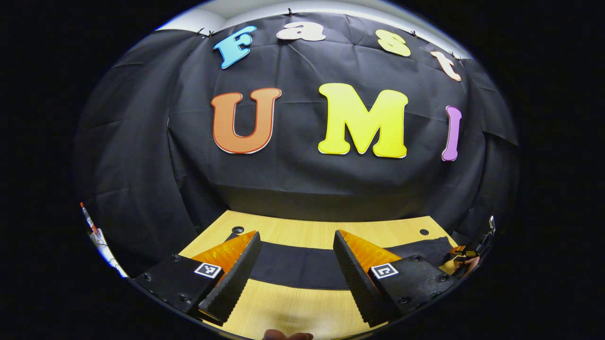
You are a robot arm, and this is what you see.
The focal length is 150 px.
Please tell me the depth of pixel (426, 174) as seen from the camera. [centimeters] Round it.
Approximately 51 cm.
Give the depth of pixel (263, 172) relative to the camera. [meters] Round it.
Approximately 0.59 m.
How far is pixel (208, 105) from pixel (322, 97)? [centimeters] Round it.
Approximately 52 cm.
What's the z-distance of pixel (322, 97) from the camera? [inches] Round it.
Approximately 19 in.
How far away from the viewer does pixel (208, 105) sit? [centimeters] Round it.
Approximately 55 cm.
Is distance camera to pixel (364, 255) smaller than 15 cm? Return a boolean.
True
